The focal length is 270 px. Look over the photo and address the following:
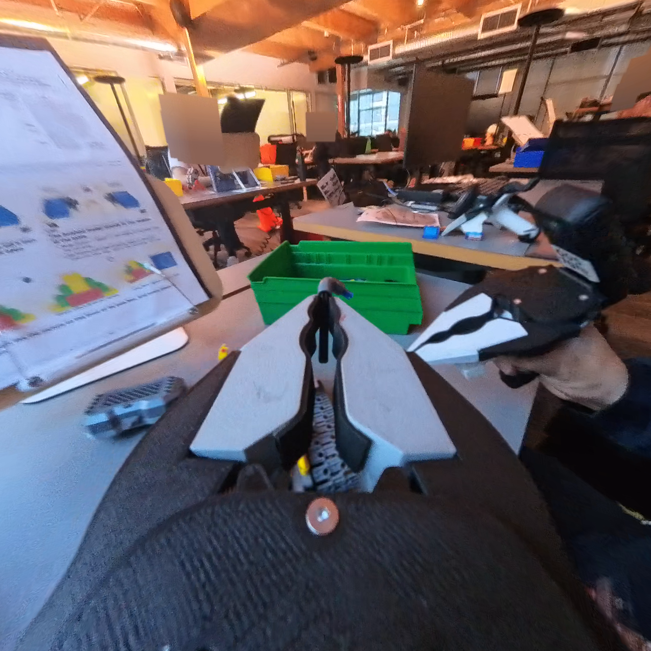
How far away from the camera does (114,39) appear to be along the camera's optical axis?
184.29 inches

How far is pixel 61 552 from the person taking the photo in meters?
0.230

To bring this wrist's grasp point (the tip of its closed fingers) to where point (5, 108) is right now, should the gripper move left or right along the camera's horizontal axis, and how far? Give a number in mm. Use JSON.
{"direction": "left", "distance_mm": 401}

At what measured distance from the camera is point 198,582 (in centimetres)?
4.2

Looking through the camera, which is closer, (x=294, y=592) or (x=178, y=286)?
(x=294, y=592)

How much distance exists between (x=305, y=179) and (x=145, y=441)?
8.290ft

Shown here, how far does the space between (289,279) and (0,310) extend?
13.30 inches

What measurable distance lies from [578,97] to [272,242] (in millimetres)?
6166

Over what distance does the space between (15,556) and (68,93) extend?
22.31 inches

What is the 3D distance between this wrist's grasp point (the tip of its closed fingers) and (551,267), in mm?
238

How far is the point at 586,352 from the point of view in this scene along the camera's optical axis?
238mm

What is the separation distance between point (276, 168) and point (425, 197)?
1.851 metres

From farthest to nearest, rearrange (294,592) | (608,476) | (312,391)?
(608,476)
(312,391)
(294,592)

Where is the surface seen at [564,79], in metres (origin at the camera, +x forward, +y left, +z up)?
(4.844, -4.237, 4.357)

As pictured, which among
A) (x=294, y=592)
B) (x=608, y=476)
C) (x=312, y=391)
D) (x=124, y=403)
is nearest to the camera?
(x=294, y=592)

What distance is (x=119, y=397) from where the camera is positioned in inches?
12.87

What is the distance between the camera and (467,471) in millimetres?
61

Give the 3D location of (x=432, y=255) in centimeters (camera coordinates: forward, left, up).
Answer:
(68.2, -26.8, 17.4)

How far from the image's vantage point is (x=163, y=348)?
466 millimetres

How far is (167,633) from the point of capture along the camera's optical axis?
3.8 centimetres

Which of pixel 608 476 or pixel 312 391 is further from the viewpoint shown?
pixel 608 476

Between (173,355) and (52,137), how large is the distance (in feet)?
1.086

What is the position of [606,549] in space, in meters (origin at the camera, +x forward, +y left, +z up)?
(0.241, -0.248, -0.198)

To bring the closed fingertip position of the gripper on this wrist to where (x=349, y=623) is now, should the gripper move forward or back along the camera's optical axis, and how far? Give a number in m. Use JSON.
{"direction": "back", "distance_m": 0.114}

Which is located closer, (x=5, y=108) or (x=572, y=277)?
(x=572, y=277)

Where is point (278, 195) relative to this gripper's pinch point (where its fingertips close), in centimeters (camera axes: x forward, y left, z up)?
(200.7, 37.1, 101.3)

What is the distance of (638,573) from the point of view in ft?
0.666
